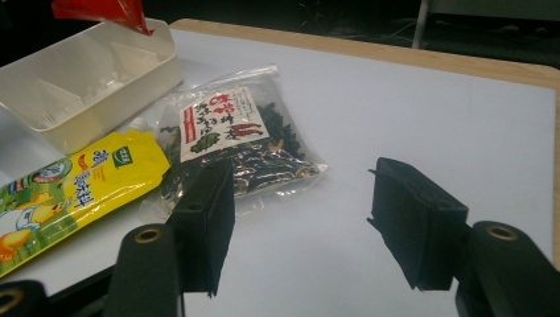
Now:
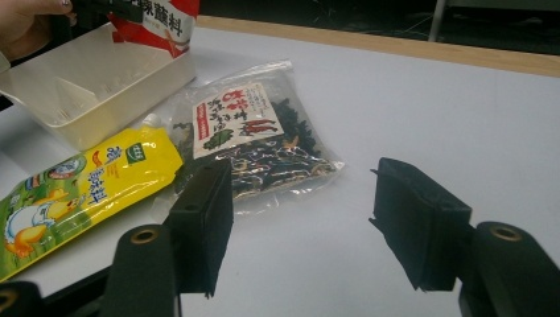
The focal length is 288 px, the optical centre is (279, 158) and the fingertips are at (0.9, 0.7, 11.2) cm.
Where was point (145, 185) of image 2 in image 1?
[133, 188]
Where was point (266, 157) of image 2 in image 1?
[251, 160]
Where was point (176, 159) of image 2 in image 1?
[163, 162]
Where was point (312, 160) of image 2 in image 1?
[296, 163]
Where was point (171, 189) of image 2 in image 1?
[158, 192]
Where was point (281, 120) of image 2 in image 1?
[267, 124]
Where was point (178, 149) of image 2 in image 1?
[165, 153]
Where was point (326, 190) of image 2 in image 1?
[310, 192]
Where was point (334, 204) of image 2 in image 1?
[318, 205]
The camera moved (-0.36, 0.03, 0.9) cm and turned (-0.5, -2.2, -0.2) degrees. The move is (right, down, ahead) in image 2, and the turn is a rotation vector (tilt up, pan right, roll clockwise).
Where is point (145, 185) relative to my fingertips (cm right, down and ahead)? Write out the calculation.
In image 1: (133, 188)
Lens distortion: small
Corrected for the turn = (133, 188) rotated by (0.5, 2.2, 0.2) degrees = (147, 184)
Disparity in x = 147 − 145 = 2 px, too small to triangulate
Depth by eye ≈ 29.2 cm
Right of the camera = (x − centre x) × depth ÷ focal length = (145 − 279) × 29.2 ÷ 288 = -13.6 cm
Down from the camera = (y − centre y) × depth ÷ focal length = (185 − 158) × 29.2 ÷ 288 = 2.7 cm
Offset = (right, down, depth) − fingertips = (-13.6, 2.7, 29.2) − (0.9, 0.7, 11.2) = (-14.5, 2.0, 18.0) cm
Is that point where the fingertips would close? no
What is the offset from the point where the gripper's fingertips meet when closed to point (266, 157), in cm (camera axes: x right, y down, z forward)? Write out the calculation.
In image 1: (251, 160)
Lens distortion: small
Corrected for the turn = (251, 160) rotated by (0.5, 2.2, 0.2) degrees = (262, 157)
Disparity in x = 262 − 266 = -4 px, too small to triangulate
Depth by eye ≈ 28.9 cm
Right of the camera = (x − centre x) × depth ÷ focal length = (266 − 279) × 28.9 ÷ 288 = -1.3 cm
Down from the camera = (y − centre y) × depth ÷ focal length = (157 − 158) × 28.9 ÷ 288 = -0.1 cm
Offset = (right, down, depth) − fingertips = (-1.3, -0.1, 28.9) − (0.9, 0.7, 11.2) = (-2.2, -0.8, 17.7) cm
Is that point where the fingertips would close? no
